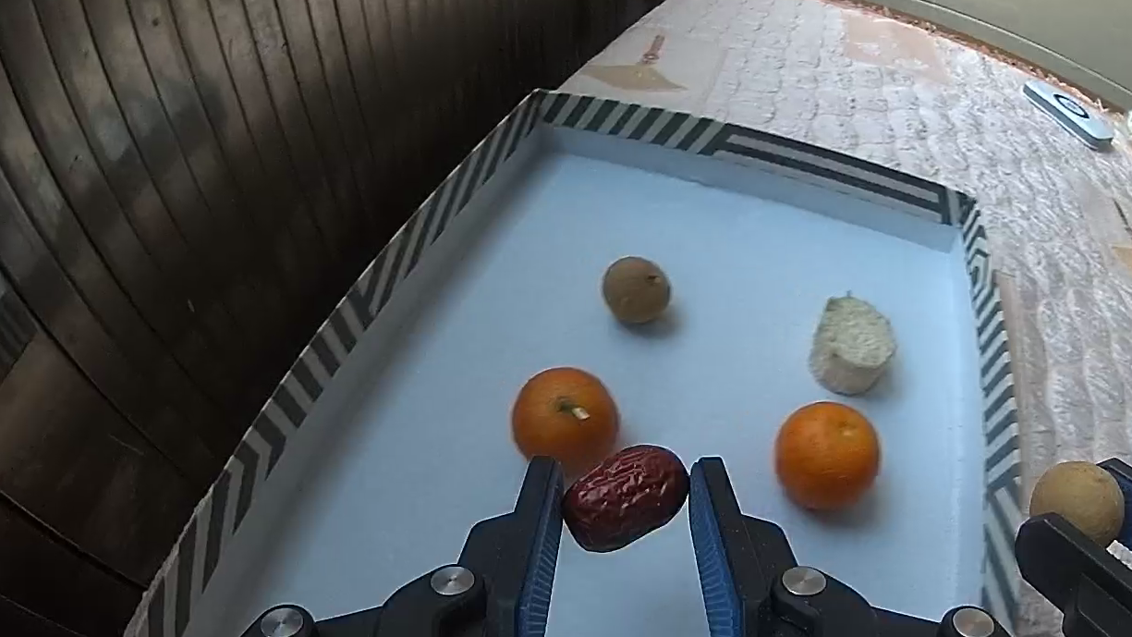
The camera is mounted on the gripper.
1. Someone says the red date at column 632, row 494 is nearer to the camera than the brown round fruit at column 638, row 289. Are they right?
yes
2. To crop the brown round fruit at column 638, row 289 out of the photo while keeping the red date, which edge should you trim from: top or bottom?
top
